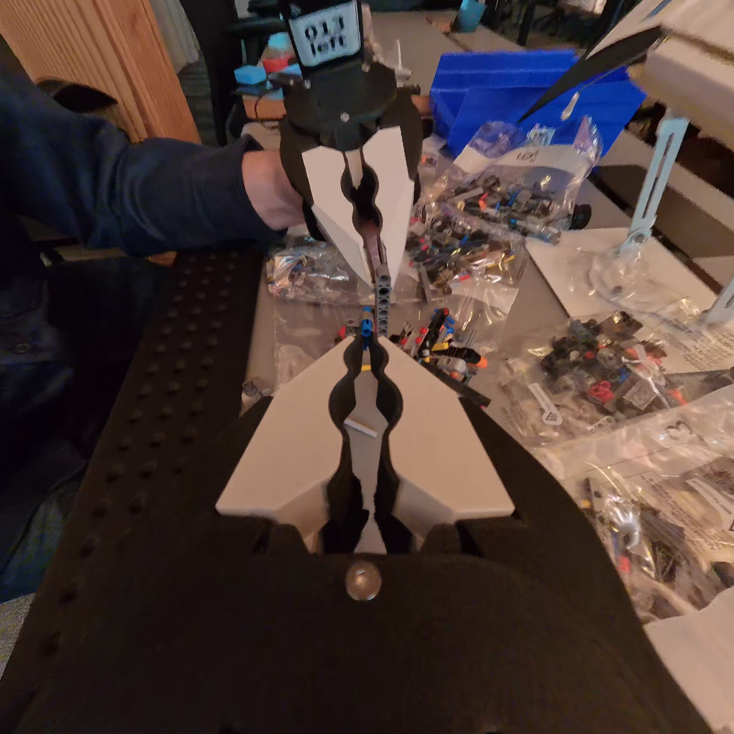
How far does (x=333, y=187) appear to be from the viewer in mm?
185

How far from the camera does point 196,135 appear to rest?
27.09 inches

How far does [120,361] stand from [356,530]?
1.300 feet

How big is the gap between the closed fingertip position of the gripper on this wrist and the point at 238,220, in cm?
24.5

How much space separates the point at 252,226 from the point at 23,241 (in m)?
0.23

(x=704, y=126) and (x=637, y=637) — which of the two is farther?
(x=704, y=126)

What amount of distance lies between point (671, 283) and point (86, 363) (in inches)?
26.99

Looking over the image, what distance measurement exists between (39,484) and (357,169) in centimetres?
41.4

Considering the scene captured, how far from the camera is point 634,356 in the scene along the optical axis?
0.872 feet

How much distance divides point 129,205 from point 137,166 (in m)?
0.04

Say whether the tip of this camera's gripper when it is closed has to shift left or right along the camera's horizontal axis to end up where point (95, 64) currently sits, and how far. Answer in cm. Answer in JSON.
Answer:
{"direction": "left", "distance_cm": 43.1}

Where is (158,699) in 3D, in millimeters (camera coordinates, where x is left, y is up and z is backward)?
(26, -41, -38)

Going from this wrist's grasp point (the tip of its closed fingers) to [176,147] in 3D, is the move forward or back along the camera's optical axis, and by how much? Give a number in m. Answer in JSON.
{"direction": "forward", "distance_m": 0.146}

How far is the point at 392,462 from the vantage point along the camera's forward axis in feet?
0.24

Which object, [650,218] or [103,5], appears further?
[103,5]

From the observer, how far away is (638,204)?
1.109 ft

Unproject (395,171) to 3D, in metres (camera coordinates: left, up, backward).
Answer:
(-0.017, 0.115, -0.181)

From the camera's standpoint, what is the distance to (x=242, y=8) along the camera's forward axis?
362.6cm

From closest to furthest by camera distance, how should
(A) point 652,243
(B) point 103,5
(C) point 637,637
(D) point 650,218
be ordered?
1. (C) point 637,637
2. (D) point 650,218
3. (A) point 652,243
4. (B) point 103,5

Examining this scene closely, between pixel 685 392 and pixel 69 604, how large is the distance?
45.2 centimetres

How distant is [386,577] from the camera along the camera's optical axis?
0.165ft

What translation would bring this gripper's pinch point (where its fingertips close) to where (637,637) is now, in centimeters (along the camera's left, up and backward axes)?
(-4.1, -5.6, 10.6)

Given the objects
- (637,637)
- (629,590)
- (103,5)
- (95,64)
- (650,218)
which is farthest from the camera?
(95,64)

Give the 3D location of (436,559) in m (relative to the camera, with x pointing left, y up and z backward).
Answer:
(-0.012, -0.033, -0.052)

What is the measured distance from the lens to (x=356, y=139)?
20.2cm

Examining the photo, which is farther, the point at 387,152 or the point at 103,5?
the point at 103,5

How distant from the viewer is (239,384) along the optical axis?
0.852 feet
